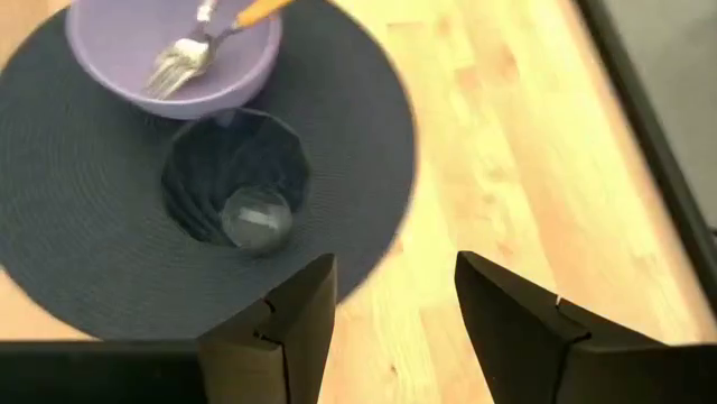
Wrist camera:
Quick check: how far is point column 416, row 122 from point column 683, row 283 (millimeters)? Roughly is fine. Return JSON.
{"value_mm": 318}
depth from camera for point column 448, row 241
(Unit: millimeters) Roughly is fine. Return JSON.
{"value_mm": 342}
Distance between point column 573, row 101 and point column 303, row 334 please
(Unit: millimeters) Roughly is fine. Return JSON.
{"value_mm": 449}
Assess if point column 303, row 334 is at a larger distance from the camera than point column 683, row 283. Return JSON.
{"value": false}
Which one is closer to the lens, point column 184, row 51 or point column 416, row 122, in this image? Return JSON.
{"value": "point column 184, row 51"}
